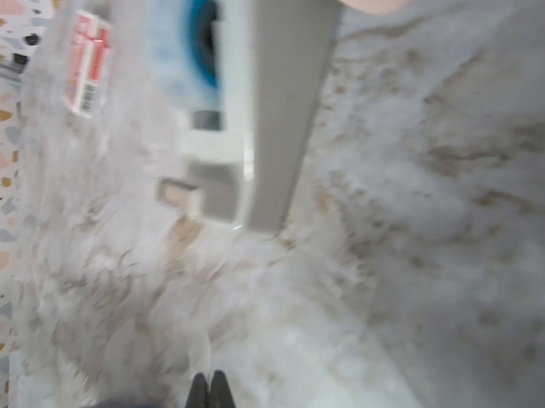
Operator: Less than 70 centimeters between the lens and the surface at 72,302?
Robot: yep
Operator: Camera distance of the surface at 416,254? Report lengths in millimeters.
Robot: 108 millimeters, roughly.
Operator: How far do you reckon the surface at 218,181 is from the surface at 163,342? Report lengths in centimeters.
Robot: 12.7 centimeters
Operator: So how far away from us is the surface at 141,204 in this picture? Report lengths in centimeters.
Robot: That's 21.5 centimeters.
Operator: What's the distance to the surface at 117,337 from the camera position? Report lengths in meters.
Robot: It's about 0.225 meters away.
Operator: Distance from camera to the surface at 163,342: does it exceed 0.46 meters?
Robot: nope
